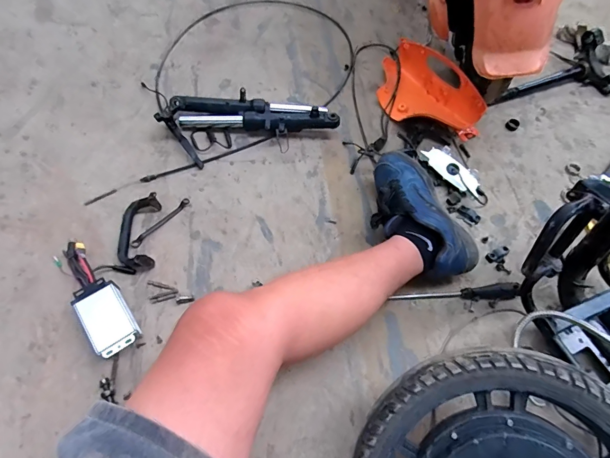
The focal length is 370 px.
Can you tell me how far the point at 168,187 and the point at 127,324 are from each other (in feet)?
0.97

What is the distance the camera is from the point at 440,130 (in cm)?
90.2

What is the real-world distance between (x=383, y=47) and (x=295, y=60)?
0.863 feet

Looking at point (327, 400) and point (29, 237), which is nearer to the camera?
point (327, 400)

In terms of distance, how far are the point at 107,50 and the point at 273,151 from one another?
0.56 meters

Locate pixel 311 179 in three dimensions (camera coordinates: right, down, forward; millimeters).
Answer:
(15, -107, 815)

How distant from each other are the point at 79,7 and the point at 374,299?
1174 millimetres

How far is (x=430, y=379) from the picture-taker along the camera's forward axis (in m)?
0.47

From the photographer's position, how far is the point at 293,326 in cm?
46.3

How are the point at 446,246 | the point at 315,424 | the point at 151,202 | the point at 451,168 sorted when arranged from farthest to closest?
the point at 451,168, the point at 151,202, the point at 446,246, the point at 315,424

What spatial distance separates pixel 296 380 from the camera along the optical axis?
24.21 inches

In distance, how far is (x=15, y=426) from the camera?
0.55 metres

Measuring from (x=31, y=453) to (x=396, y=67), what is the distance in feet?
3.56

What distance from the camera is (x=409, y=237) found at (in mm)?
661

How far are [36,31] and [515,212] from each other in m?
1.31

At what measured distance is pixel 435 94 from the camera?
931 millimetres

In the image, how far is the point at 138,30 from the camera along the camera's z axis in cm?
107.5

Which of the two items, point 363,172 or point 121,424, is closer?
point 121,424

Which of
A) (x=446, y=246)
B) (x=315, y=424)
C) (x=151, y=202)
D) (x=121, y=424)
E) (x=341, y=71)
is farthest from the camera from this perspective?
(x=341, y=71)

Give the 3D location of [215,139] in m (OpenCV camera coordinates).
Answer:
(-0.201, -0.201, 0.836)

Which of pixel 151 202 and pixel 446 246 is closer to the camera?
pixel 446 246

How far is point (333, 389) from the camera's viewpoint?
61.1 cm

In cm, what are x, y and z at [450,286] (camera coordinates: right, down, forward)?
(28.2, 11.1, 72.2)
